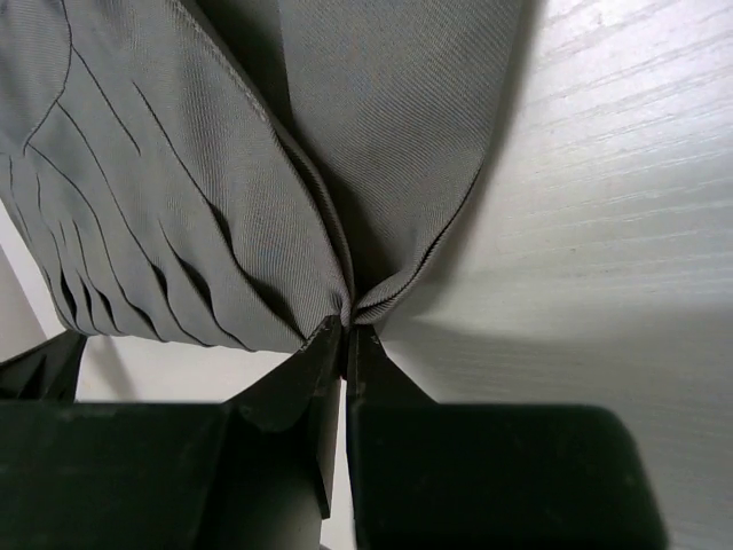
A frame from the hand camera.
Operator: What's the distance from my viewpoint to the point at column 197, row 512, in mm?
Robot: Around 33 millimeters.
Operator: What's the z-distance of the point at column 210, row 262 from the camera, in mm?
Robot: 190 millimeters, roughly.
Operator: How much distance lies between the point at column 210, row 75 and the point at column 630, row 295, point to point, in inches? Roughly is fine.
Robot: It comes to 6 inches.
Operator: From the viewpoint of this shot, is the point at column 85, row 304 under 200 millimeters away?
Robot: nope
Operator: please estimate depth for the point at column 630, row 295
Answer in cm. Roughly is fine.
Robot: About 10 centimeters from the camera.
